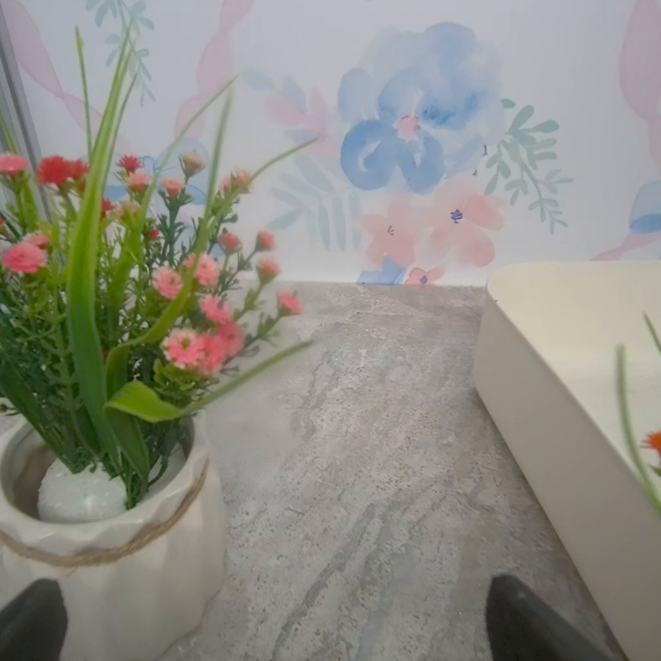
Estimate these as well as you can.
best vertical move in the frame to get away from the white ribbed pot near (134, 602): up
To line up with the white ribbed pot near (134, 602), the gripper should sidestep left.
Looking at the image, the potted gypsophila near (86, 303) is positioned relative to the white ribbed pot near (134, 602) in this vertical direction: up.
